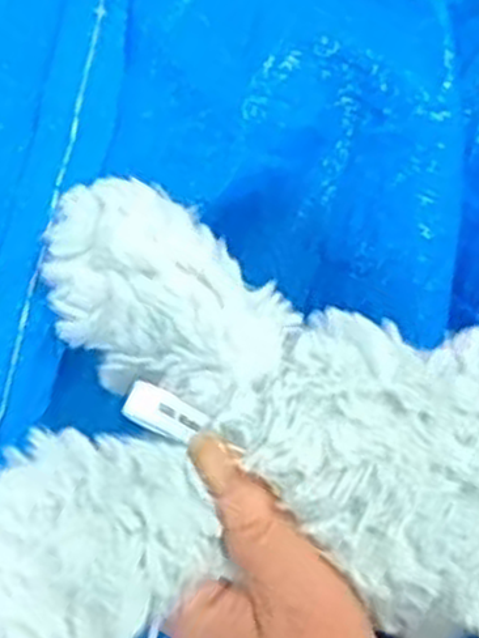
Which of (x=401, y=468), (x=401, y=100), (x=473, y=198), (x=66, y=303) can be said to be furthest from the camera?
(x=473, y=198)

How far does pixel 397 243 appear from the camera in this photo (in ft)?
1.188

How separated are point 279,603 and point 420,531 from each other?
47 mm

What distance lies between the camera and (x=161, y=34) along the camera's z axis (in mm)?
371

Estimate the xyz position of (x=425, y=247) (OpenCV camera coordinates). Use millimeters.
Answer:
(70, -27, 360)

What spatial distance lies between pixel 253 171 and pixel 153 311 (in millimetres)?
85

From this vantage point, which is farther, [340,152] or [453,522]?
[340,152]

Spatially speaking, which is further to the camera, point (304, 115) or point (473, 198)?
point (473, 198)

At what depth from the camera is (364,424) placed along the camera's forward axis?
0.924ft

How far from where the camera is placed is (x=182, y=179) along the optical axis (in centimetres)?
35.4

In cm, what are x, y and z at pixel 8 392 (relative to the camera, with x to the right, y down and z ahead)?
(-7.8, 2.5, 33.3)

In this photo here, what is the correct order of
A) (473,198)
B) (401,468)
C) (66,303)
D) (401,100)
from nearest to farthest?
(401,468)
(66,303)
(401,100)
(473,198)

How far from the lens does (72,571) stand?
25.0 cm

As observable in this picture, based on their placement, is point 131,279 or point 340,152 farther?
point 340,152

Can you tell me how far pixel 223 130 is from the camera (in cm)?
35.7

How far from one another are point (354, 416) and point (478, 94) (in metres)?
0.195

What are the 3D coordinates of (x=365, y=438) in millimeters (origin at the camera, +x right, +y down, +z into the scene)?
(37, 35, 279)

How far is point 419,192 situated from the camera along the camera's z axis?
0.361 meters

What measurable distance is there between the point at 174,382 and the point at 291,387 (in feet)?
0.124

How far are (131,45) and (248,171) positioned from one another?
68mm

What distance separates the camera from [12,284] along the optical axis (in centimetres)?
33.9

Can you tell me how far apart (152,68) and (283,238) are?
8.2 cm

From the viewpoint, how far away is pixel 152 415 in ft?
0.926
